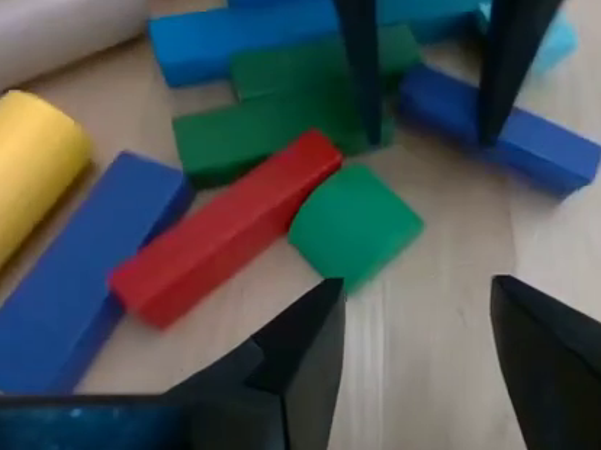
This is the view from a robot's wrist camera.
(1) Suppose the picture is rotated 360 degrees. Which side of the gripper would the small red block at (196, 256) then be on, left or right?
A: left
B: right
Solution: A: left
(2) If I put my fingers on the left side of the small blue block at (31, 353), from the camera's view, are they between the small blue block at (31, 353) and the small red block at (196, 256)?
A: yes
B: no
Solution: B: no
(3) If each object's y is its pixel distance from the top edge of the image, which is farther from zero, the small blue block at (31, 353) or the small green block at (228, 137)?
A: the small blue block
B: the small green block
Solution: A: the small blue block
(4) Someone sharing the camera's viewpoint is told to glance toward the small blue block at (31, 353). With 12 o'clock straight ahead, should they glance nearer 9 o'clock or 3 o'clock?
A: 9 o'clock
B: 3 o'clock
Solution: A: 9 o'clock
